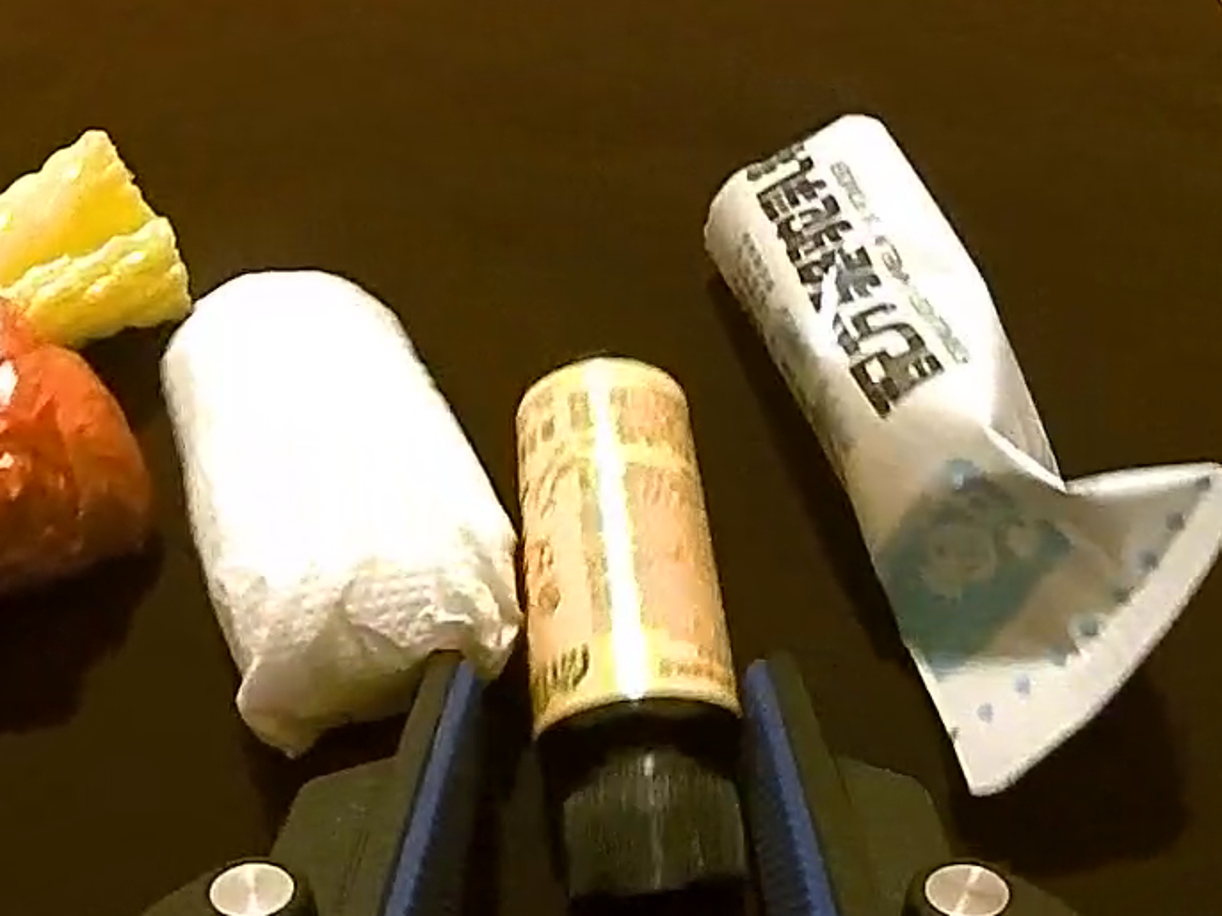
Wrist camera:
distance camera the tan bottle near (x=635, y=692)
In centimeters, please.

I'd say 10.8 centimeters.

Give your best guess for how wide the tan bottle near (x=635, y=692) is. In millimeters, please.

I'd put it at 21 millimeters.

